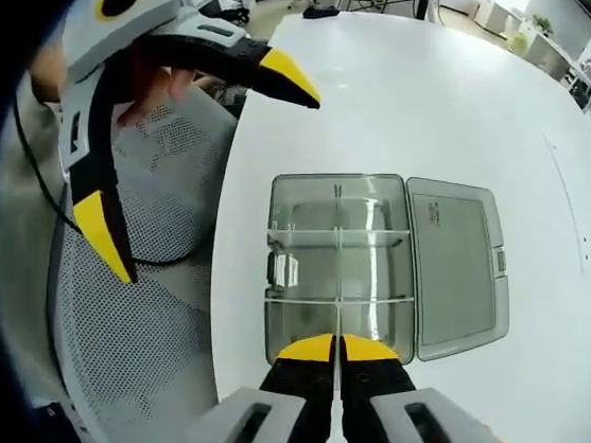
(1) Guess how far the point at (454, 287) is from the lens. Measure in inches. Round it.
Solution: 6 inches.
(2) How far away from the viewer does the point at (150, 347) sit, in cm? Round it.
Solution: 17 centimetres.
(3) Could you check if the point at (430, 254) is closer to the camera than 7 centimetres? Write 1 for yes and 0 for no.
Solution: 0
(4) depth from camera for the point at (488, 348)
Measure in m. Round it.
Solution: 0.15 metres.
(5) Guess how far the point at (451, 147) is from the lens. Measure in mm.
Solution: 230 millimetres.
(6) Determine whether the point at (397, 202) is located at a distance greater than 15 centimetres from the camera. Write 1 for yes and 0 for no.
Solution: 1
